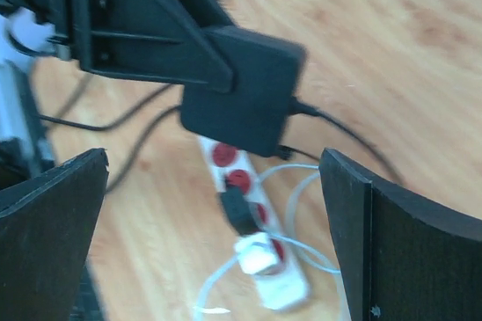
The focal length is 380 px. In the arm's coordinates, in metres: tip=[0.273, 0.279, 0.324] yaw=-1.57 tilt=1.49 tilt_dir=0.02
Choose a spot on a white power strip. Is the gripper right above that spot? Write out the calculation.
White power strip: pixel (281, 286)
Where the gripper would land: (283, 288)
Offset right in the image ≈ -0.001 m
Offset up in the image ≈ 0.002 m
Image right, in the arm's axes = (cos(yaw), sin(yaw)) = (cos(-1.57), sin(-1.57)) = (0.001, -1.000)
Image up, in the arm's axes = (-sin(yaw), cos(yaw)) = (1.000, 0.001)
Move = offset right × image right + offset up × image up = -0.001 × (0.001, -1.000) + 0.002 × (1.000, 0.001) = (0.002, 0.001) m
Goal = tip + move = (0.273, 0.279) + (0.002, 0.001) = (0.275, 0.280) m
Length of the move = √(0.002² + 0.001²) = 0.002 m
Lined up (within 0.02 m)? 0.002 < 0.02, so yes
